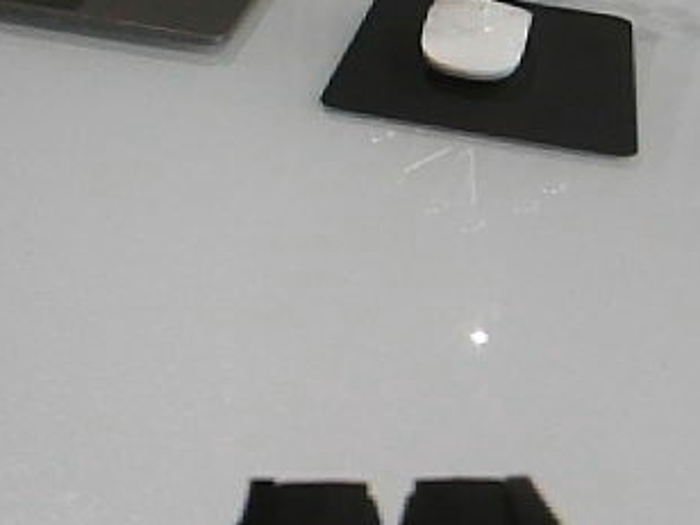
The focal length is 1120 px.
**Question:** How far would I have to move to get from the spot at 376,523 to the spot at 212,60 in a straight line, in mm? Reply in plain English.
**Answer:** It's about 531 millimeters.

**Question:** Which of these is closer to the viewer: the spot at 480,319 or the spot at 626,64? Reply in plain English.
**Answer:** The closer one is the spot at 480,319.

**Question:** Measure the spot at 626,64 to the spot at 89,260, straight line. [mm] Reply in plain English.
**Answer:** approx 370 millimeters

**Question:** please estimate depth for the spot at 89,260
[mm] Reply in plain English.
**Answer:** Looks like 439 millimeters.

**Question:** Compute the norm of the vector from the spot at 194,376 to the spot at 89,321. [mm] Reply in plain English.
**Answer:** My estimate is 49 millimeters.

**Question:** Give me the depth of the spot at 212,60. [mm] Reply in plain English.
**Answer:** Maybe 614 millimeters.

**Question:** Camera-to-spot at 89,321 range, in mm? Reply in plain English.
**Answer:** It's about 407 millimeters away.

